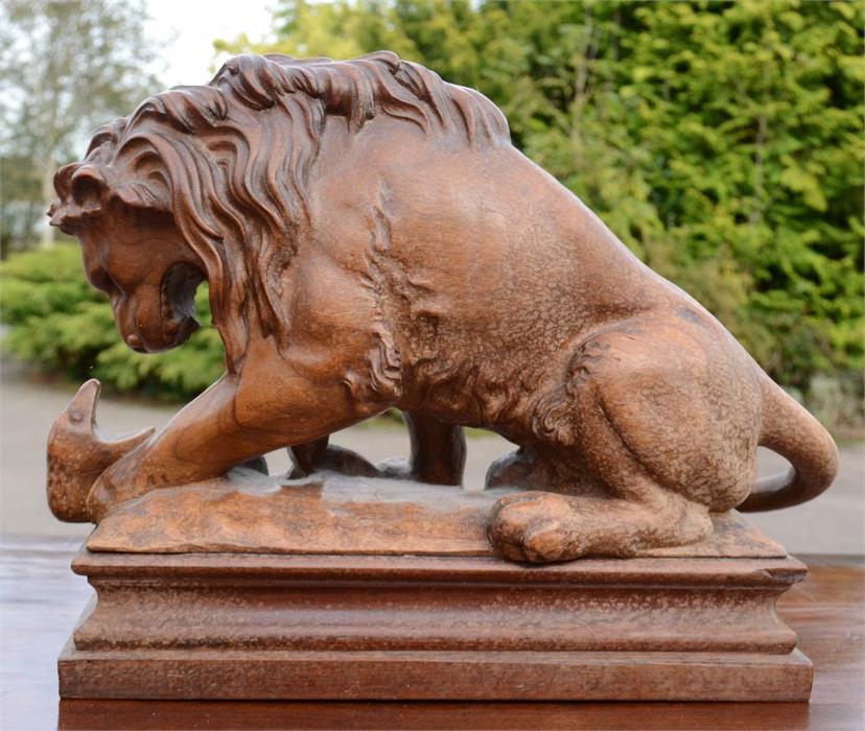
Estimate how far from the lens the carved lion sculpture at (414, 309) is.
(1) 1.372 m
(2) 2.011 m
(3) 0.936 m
(3) 0.936 m
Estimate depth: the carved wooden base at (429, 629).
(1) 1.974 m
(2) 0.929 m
(2) 0.929 m
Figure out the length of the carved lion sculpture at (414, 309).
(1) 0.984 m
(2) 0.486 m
(2) 0.486 m
